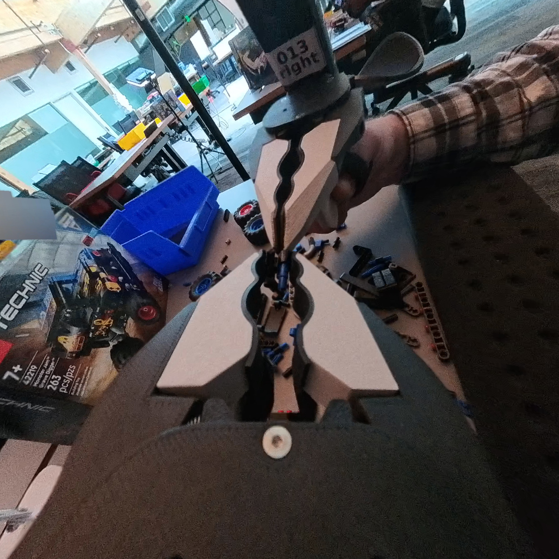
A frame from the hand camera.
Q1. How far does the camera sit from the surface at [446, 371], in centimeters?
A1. 17.5

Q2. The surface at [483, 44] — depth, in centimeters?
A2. 177.8

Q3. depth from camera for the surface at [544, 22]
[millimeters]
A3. 1583

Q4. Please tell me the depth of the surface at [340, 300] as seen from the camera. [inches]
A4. 3.7

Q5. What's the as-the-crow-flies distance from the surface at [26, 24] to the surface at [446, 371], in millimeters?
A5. 7644

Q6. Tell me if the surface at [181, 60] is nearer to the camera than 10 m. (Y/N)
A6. Y

